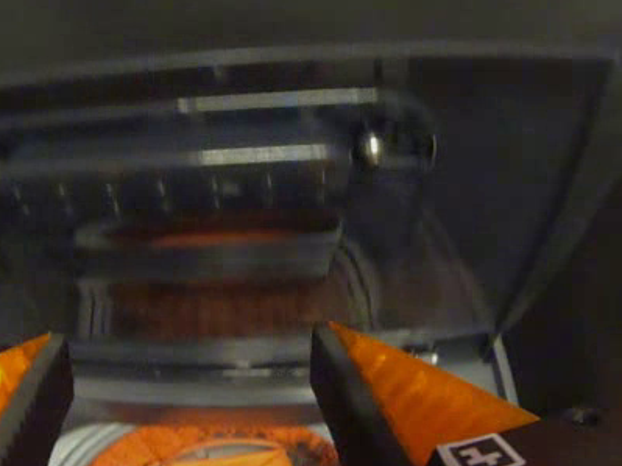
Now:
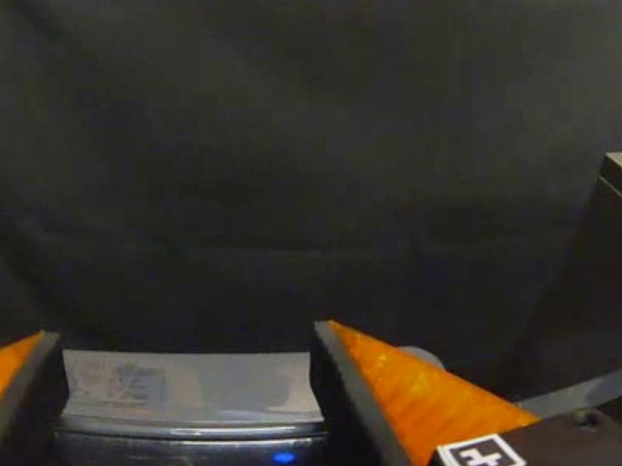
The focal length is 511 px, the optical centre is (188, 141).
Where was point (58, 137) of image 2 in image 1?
[48, 35]
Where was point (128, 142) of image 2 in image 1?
[123, 33]
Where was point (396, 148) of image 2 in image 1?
[418, 27]
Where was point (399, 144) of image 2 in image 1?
[421, 22]
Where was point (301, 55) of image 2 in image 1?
out of view
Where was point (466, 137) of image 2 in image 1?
[495, 17]
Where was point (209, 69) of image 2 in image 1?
out of view
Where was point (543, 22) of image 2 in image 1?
out of view
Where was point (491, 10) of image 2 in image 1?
out of view
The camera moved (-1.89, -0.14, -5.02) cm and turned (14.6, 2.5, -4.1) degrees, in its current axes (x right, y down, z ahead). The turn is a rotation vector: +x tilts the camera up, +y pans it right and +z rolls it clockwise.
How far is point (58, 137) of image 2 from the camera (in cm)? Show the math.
In image 1: (48, 35)
Lens distortion: too large to triangulate
Depth by eye: about 64.0 cm
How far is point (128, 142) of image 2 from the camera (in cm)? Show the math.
In image 1: (123, 33)
Lens distortion: too large to triangulate
Depth by eye: about 62.4 cm
